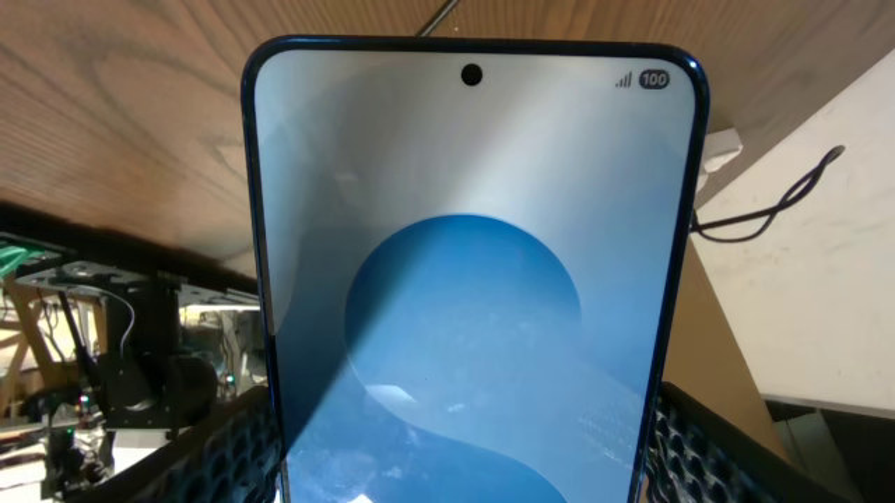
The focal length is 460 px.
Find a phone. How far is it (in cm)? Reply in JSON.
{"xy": [473, 168], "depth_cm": 7.5}
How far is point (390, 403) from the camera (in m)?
0.087
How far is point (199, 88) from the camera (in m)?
0.254
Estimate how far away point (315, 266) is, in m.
0.080
